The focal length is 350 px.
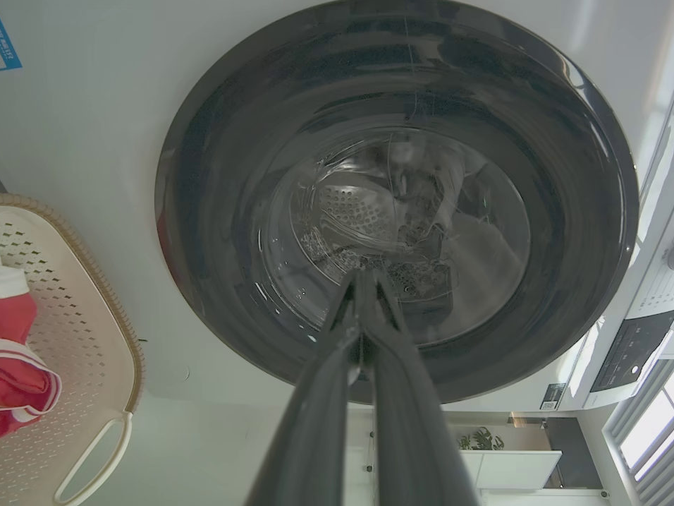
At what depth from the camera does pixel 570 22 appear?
0.247 metres

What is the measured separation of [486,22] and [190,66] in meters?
0.248

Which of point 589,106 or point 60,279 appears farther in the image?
point 60,279

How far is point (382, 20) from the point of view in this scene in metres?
0.259

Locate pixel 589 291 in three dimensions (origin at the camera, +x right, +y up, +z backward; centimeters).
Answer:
(26.0, -3.9, -33.1)

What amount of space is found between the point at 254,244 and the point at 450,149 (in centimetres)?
23.5

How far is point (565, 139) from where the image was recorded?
0.266m

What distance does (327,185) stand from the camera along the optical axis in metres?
0.386

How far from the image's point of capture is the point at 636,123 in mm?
273

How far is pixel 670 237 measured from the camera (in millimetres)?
328

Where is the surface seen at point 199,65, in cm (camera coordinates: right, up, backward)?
(-12.0, 16.5, -31.1)

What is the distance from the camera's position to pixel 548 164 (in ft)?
0.937

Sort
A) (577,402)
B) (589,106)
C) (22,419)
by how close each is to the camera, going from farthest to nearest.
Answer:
1. (577,402)
2. (22,419)
3. (589,106)

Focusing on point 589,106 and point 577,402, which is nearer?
point 589,106

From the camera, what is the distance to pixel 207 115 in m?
0.311

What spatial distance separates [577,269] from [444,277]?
0.479 feet

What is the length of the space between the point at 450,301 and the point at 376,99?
0.262 metres

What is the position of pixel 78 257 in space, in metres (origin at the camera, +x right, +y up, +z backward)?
(-0.280, -0.005, -0.381)

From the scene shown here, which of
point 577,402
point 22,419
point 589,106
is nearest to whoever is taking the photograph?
point 589,106

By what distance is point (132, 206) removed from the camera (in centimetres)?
40.0

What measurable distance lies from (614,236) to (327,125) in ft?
0.934

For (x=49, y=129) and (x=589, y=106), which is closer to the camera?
(x=589, y=106)

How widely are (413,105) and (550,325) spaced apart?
284 millimetres
